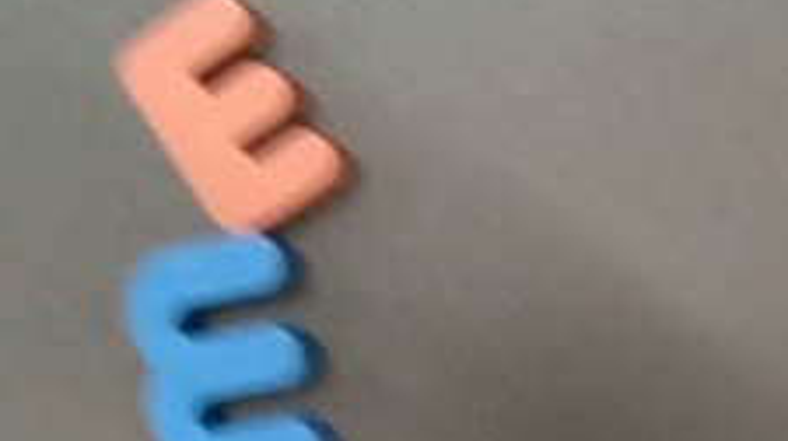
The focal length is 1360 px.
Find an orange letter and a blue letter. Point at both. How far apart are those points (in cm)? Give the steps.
Orange letter: pixel (236, 113), depth ≈ 19.1 cm
Blue letter: pixel (229, 365), depth ≈ 19.4 cm
Gap across the image ≈ 3.6 cm
Depth gap = 19.4 - 19.1 = 0.3 cm
Distance = sqrt(gap across the image^2 + depth gap^2) = sqrt(3.6^2 + 0.3^2) = 3.6 cm
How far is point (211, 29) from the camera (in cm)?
19.1
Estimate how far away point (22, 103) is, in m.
0.20
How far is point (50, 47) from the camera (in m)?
0.20
